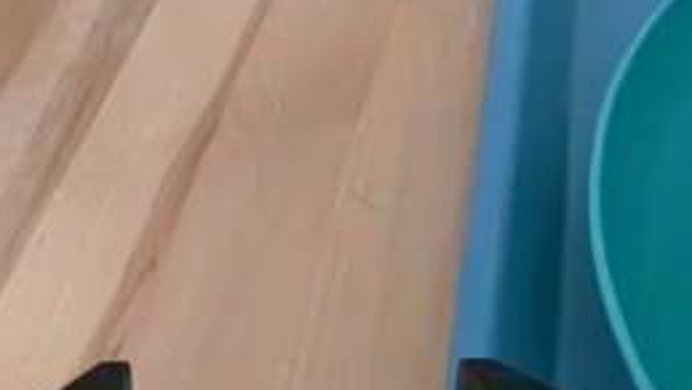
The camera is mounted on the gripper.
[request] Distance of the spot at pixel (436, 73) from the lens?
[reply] approx. 28.3 centimetres
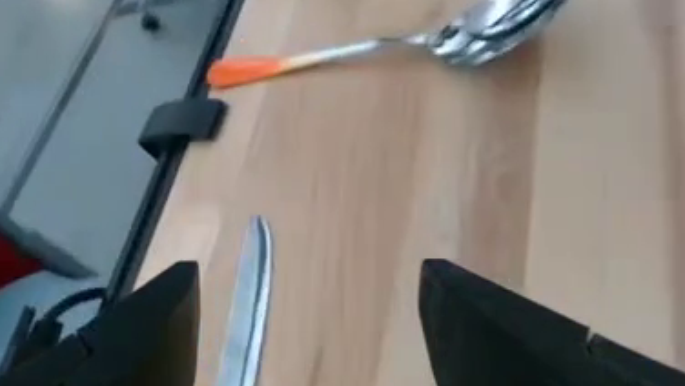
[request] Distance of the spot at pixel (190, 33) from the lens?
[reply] approx. 191.0 centimetres
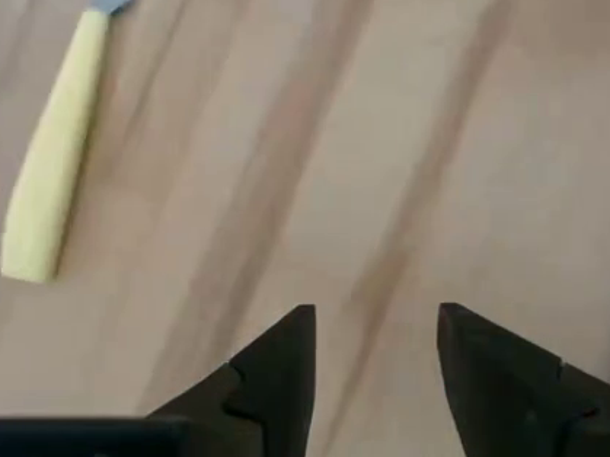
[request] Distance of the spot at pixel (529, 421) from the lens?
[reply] approx. 6.4 centimetres
